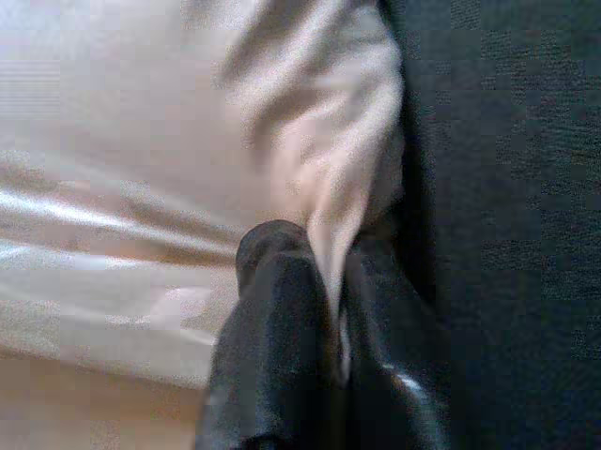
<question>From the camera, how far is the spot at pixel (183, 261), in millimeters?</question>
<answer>113</answer>
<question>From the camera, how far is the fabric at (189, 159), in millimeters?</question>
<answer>109</answer>
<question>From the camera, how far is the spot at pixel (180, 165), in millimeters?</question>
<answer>109</answer>
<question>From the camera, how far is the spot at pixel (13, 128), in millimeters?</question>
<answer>114</answer>
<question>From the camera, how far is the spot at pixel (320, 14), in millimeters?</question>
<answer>107</answer>
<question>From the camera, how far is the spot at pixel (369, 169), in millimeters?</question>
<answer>93</answer>
